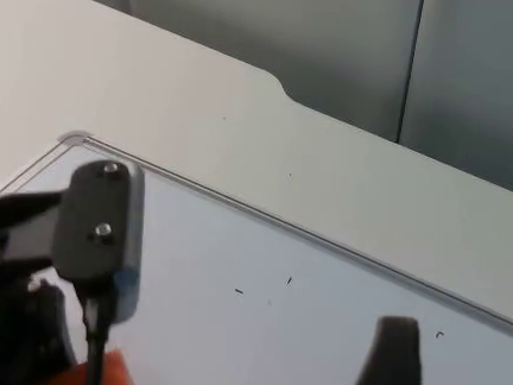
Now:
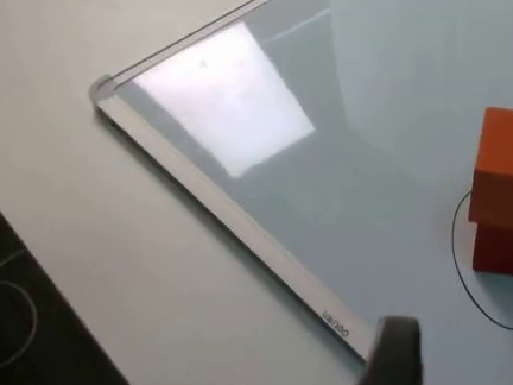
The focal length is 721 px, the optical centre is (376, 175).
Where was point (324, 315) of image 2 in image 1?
out of view
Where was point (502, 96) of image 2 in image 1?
[186, 372]
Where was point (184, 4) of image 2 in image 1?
out of view
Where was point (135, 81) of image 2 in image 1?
out of view
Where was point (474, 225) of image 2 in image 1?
out of view
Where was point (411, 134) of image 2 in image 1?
out of view
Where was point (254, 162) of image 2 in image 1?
out of view
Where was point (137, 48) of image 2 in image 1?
out of view
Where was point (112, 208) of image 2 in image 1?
out of view
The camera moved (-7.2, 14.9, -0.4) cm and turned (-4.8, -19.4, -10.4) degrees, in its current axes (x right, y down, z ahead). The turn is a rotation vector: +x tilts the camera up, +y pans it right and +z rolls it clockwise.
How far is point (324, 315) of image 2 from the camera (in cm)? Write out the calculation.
Match in image 1: out of view, so can't triangulate
Estimated depth ≈ 44.4 cm
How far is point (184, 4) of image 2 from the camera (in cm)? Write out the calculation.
Match in image 1: out of view, so can't triangulate
Estimated depth ≈ 65.3 cm
